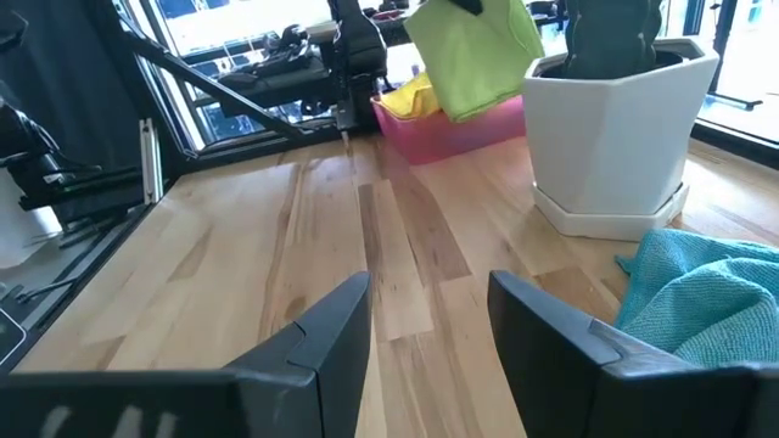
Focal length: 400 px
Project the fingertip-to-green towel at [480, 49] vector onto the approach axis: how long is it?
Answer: Around 42.3 cm forward.
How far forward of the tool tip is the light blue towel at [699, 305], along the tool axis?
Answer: Approx. 10.3 cm.
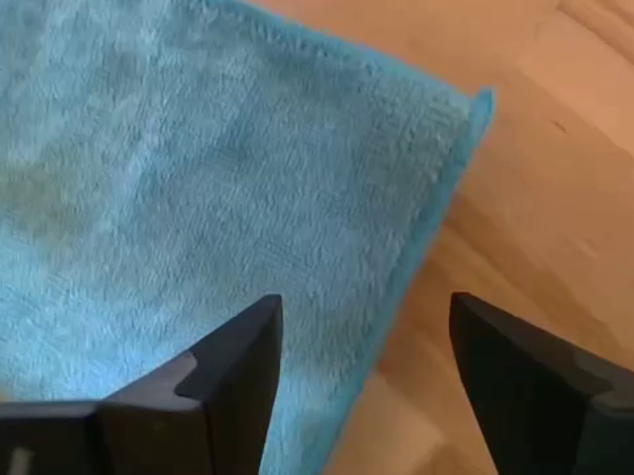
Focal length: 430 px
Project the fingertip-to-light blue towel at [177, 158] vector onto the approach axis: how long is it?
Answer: Around 3.9 cm forward.
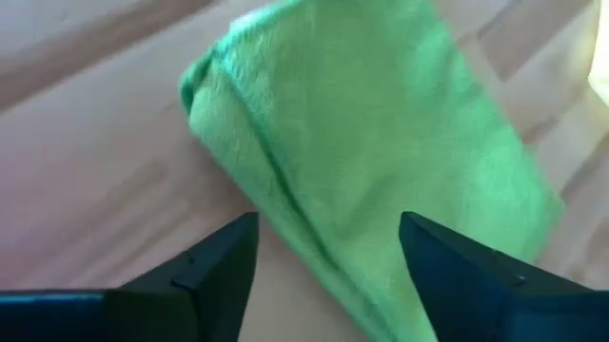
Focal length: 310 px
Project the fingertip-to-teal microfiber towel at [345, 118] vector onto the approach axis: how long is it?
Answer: Around 7.1 cm forward.
